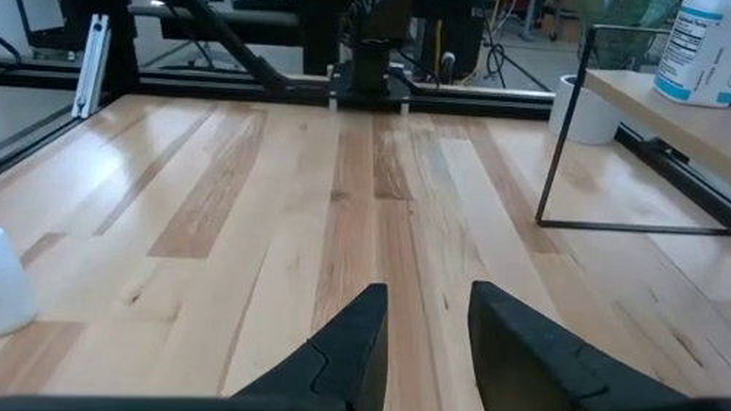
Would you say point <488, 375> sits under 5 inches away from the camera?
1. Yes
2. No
1. Yes

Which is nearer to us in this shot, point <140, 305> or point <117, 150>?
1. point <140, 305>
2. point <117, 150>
1. point <140, 305>

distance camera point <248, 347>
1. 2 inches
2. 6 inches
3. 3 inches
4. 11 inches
4. 11 inches

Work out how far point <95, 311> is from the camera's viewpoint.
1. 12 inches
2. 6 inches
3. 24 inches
1. 12 inches

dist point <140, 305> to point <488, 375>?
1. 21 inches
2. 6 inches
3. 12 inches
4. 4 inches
3. 12 inches

